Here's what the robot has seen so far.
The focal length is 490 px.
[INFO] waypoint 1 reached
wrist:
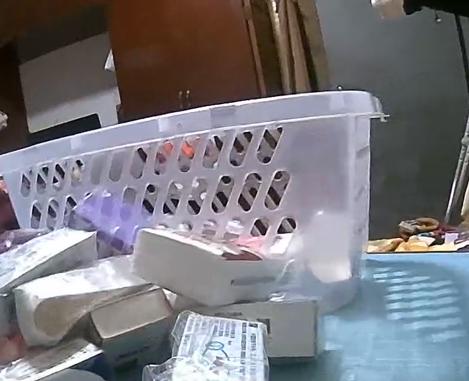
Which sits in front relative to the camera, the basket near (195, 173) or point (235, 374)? point (235, 374)
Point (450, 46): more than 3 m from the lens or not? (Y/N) N
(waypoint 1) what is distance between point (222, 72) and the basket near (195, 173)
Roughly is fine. 2.3 m
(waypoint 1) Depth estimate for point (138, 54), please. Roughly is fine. 2.6 m
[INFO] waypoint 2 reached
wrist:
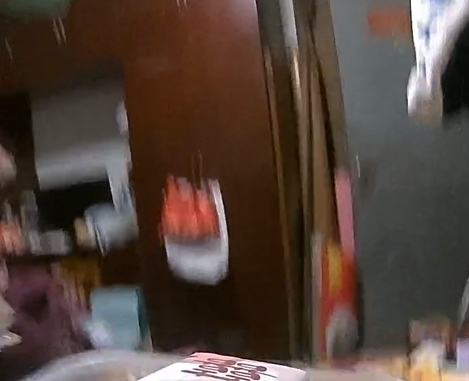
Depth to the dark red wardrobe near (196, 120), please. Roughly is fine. 2.5 m
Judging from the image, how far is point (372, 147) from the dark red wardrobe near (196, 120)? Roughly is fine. 0.9 m
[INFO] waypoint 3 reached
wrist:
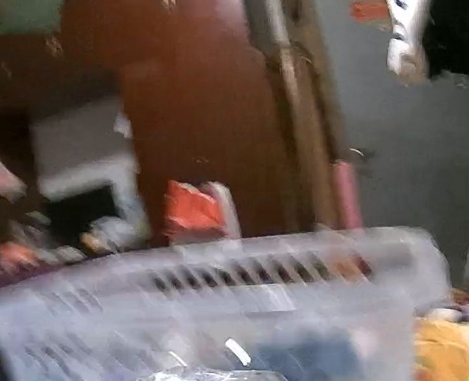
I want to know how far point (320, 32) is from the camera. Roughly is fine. 2.6 m
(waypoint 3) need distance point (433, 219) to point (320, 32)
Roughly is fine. 1.2 m
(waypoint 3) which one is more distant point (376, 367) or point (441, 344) point (441, 344)
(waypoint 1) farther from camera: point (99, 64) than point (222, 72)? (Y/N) Y
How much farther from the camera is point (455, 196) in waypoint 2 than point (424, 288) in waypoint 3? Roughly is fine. 2.2 m
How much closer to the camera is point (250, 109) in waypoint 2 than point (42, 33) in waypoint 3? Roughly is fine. 0.4 m
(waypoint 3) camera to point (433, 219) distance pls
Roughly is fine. 2.5 m
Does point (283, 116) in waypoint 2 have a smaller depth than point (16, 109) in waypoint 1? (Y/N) Y
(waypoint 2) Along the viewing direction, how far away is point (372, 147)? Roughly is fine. 2.5 m
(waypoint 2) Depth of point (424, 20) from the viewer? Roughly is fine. 1.0 m
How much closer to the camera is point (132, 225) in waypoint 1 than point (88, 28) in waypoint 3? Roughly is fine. 2.4 m
